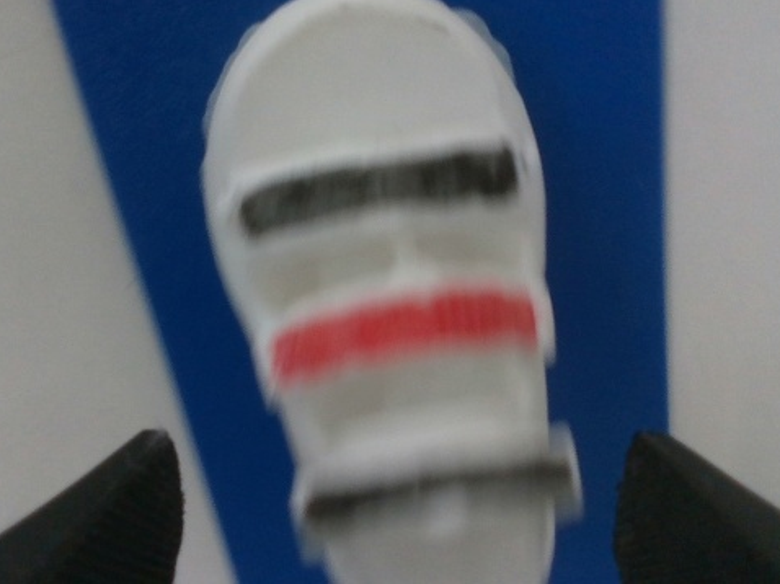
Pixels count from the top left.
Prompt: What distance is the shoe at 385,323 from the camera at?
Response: Approximately 0.11 m.

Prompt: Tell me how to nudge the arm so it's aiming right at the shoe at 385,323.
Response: 0.00 m left and 0.03 m up, then it's aligned.

